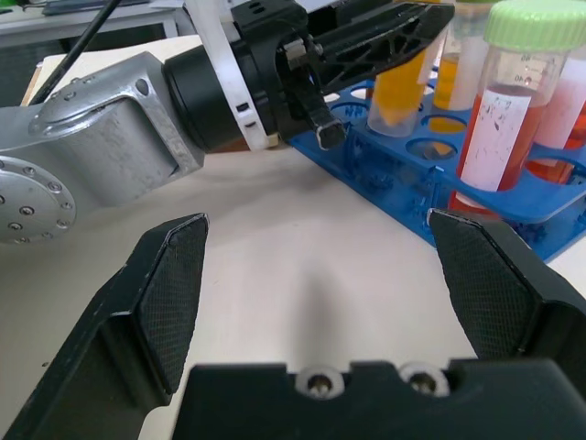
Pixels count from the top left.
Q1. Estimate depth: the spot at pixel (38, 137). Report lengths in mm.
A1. Maybe 142 millimeters.

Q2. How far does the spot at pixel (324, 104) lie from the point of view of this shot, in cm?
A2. 14.9 centimeters, roughly.

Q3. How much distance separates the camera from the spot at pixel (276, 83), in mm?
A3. Maybe 151 millimeters.

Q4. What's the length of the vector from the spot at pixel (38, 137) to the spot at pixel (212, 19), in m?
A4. I get 0.083 meters.

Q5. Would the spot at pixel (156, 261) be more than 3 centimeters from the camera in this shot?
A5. yes

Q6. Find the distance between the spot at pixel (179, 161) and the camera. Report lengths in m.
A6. It's roughly 0.168 meters from the lens.

